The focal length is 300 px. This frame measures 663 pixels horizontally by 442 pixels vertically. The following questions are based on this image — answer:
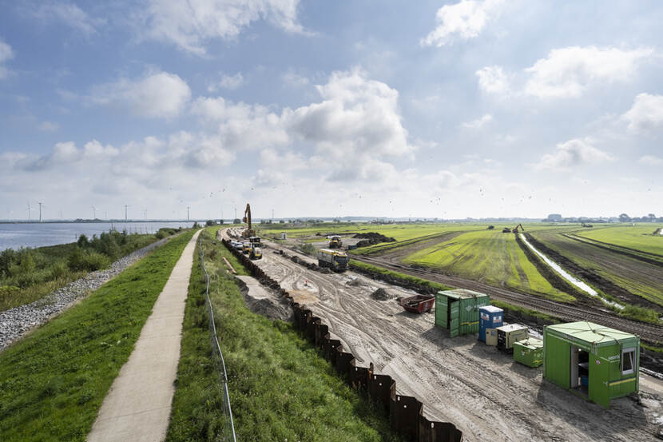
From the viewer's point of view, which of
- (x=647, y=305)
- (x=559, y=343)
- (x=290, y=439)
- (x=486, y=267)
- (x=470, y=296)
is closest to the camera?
(x=290, y=439)

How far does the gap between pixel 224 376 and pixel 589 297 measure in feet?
120

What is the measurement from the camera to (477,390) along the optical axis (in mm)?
14617

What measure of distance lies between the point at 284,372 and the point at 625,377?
15591 millimetres

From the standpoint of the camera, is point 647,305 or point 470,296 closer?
point 470,296

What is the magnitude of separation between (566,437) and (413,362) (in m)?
7.30

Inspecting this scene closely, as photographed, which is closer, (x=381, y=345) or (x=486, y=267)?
(x=381, y=345)

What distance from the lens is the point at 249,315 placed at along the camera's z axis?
21672 mm

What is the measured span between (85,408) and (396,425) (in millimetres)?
10587

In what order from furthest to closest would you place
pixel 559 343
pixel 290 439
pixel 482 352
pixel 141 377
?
1. pixel 482 352
2. pixel 559 343
3. pixel 141 377
4. pixel 290 439

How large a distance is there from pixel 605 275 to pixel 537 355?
35558 mm

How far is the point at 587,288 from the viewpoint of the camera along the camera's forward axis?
3578 cm

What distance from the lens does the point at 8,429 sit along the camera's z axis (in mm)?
9352

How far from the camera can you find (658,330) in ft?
71.6

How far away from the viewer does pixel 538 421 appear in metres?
12.4

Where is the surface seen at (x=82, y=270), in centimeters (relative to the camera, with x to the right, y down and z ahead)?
(-3600, 717, 4344)

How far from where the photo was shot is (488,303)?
23125mm

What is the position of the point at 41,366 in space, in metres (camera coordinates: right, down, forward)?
(-13.34, 6.70, 13.83)

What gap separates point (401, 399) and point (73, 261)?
171ft

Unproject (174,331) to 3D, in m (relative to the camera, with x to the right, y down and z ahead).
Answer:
(-8.75, 6.14, 16.73)

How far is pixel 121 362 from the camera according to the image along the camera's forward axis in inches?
509

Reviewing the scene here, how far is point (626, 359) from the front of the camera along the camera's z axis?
45.7 feet

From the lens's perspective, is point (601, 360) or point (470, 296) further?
point (470, 296)
